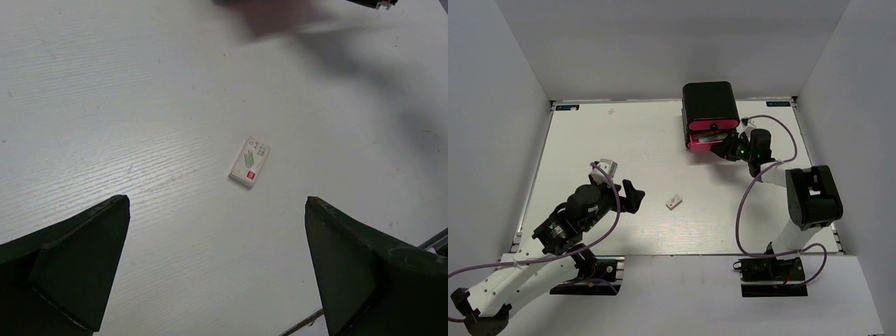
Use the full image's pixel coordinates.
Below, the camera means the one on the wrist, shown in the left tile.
Question: How far back from the lens is the surface at (189, 40)? No need to be exact.
Answer: 415 mm

Question: Find the distance between the surface at (46, 165) and the camera. No need to be exact.
Answer: 319 mm

Question: What depth does the camera see the surface at (63, 151) at? No need to be exact.
Answer: 328 mm

Question: What is the distance between the camera and the surface at (230, 220)? No need to be exact.
Answer: 359 mm

